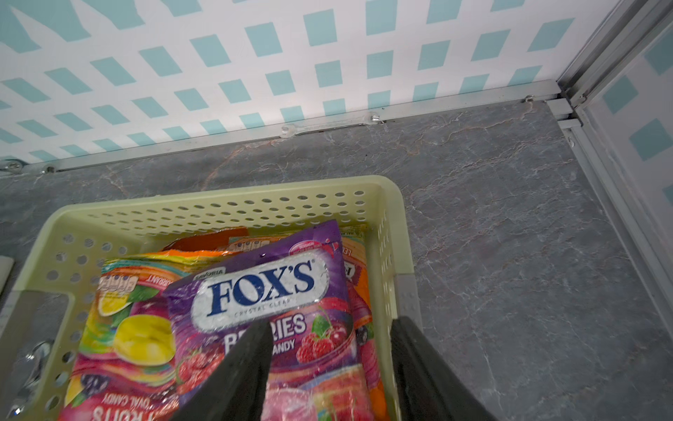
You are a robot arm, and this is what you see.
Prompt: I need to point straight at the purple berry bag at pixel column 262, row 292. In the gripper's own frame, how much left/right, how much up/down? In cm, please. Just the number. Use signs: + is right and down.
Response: (-5.1, 4.0)

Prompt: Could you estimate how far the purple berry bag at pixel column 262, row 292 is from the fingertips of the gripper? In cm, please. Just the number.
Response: 8.9

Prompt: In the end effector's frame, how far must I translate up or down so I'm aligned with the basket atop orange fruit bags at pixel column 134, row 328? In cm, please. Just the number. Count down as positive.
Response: 7.3

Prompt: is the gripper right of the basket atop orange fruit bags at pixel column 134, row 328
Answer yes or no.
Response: yes

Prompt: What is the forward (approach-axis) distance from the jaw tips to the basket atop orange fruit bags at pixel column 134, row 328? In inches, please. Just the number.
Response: 2.3

